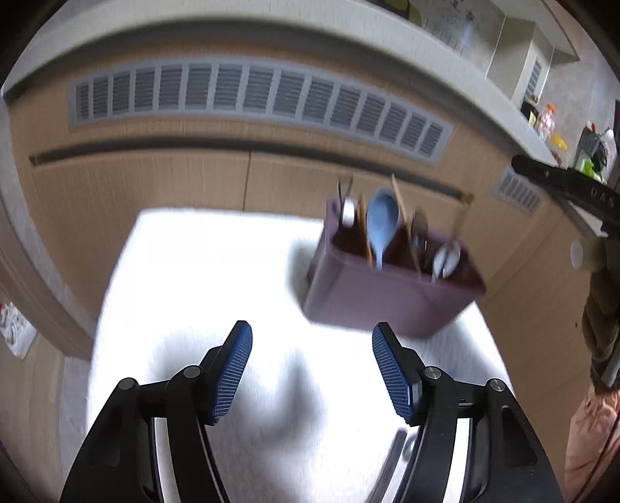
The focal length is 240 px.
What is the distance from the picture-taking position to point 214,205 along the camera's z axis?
1.093 ft

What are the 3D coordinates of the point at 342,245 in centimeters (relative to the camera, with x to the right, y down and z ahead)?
(3.3, -1.6, 24.0)

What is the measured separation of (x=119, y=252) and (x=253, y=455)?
0.420m

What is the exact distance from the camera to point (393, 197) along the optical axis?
217 mm

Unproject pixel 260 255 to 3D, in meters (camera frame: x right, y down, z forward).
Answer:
(-0.064, -0.008, 0.299)

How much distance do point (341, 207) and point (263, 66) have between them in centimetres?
19.5

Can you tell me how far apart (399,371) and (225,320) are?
0.626ft

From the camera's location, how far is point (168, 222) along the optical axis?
0.957ft

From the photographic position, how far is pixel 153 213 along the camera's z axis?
0.969ft

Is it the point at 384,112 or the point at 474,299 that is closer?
the point at 474,299

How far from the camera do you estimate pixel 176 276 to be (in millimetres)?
240

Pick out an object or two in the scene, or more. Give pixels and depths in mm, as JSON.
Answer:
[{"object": "purple caddy", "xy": [391, 298], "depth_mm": 209}, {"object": "white table", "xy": [202, 279], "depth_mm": 249}]

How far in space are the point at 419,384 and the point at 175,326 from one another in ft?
0.716

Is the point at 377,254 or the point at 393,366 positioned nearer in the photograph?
the point at 393,366

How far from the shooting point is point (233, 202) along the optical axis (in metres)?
0.337

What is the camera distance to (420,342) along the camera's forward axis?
0.883 ft

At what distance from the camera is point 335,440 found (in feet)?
0.553

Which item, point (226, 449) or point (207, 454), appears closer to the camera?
point (207, 454)
